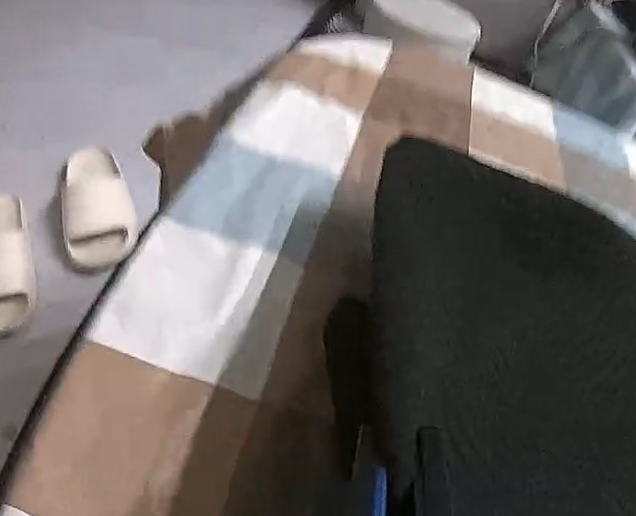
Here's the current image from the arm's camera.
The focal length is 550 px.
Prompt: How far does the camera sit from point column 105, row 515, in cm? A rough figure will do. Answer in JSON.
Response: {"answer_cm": 15}

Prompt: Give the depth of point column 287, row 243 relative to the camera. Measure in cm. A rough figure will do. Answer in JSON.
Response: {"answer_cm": 24}

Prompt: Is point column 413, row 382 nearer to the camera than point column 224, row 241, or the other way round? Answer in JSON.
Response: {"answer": "point column 413, row 382"}

